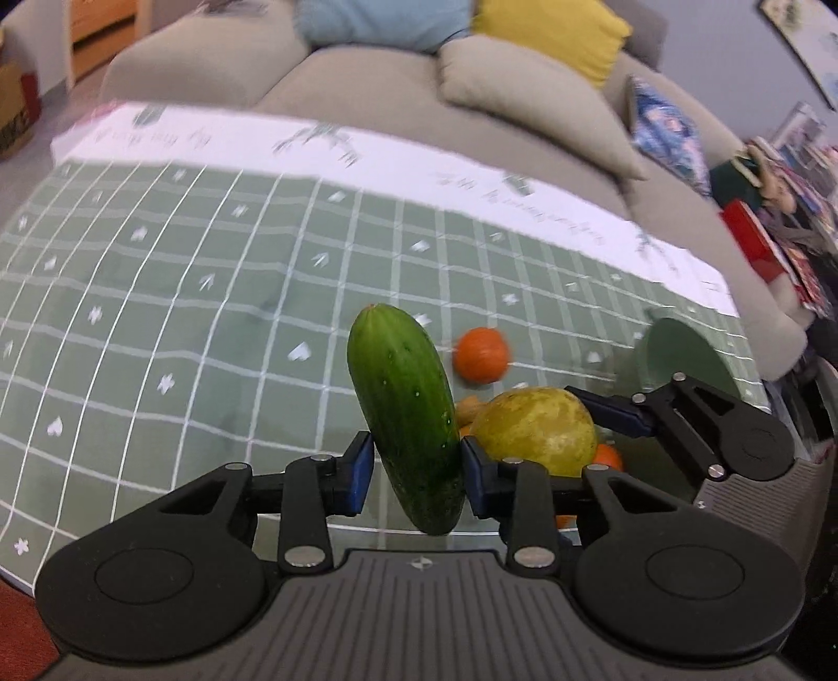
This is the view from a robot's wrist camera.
**If the image is cropped to the columns between its left edge and the cucumber's center, is the yellow-green fruit near <545, 426>'s center inside the crop?**
no

**Which side of the frame, right or left, would you cut away to lose the cucumber while keeping the yellow-green fruit near <545, 426>?**
left

**First claim: the smooth round orange near <481, 353> is nearer the camera than the cucumber. Second claim: the cucumber is nearer the camera than the smooth round orange near <481, 353>. Which is false, the second claim or the first claim?**
the first claim

